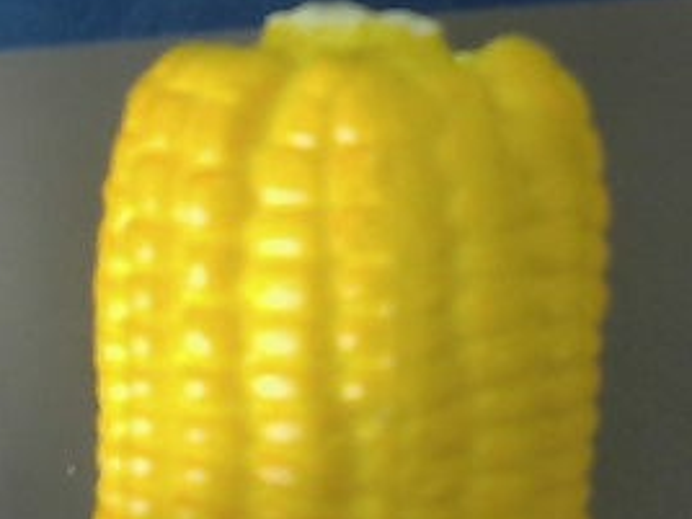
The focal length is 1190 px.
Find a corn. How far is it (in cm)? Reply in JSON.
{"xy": [349, 280], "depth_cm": 10.5}
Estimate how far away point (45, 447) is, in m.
0.149
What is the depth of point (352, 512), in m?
0.108
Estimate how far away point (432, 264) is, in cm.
10.6
